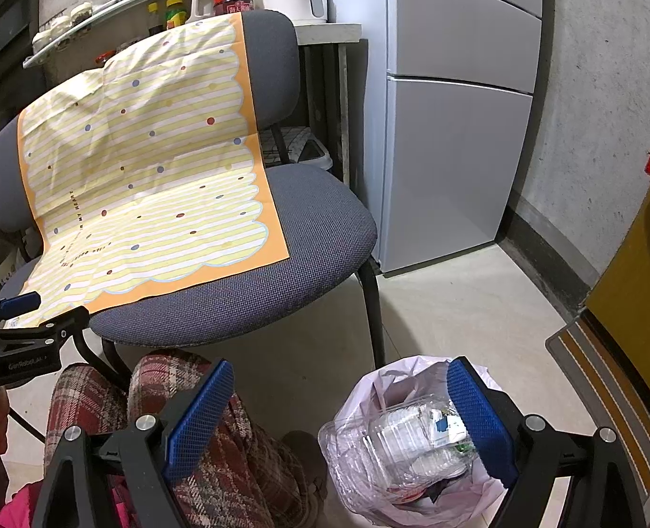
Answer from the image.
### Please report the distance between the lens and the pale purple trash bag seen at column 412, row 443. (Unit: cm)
Around 38.6 cm

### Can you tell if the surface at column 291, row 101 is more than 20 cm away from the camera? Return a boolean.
True

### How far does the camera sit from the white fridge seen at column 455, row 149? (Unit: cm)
Around 68.2 cm

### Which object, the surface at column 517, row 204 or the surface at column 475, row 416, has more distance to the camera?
The surface at column 517, row 204

